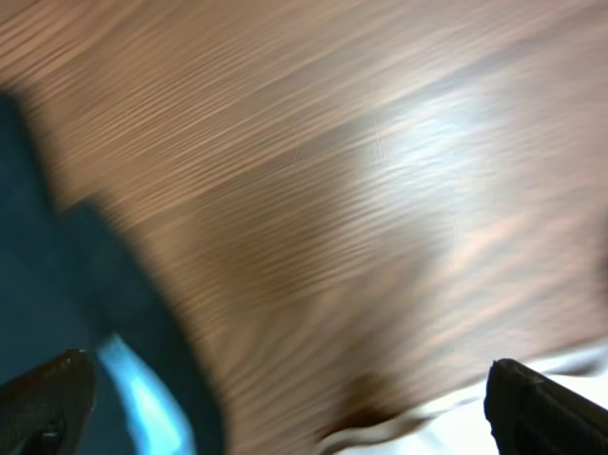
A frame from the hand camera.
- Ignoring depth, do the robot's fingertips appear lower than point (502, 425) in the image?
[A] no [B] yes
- A
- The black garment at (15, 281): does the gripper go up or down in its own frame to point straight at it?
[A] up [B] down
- B
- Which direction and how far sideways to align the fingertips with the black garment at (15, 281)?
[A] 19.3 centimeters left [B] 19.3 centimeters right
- A
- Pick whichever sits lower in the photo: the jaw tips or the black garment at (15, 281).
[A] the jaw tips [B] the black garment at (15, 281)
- A
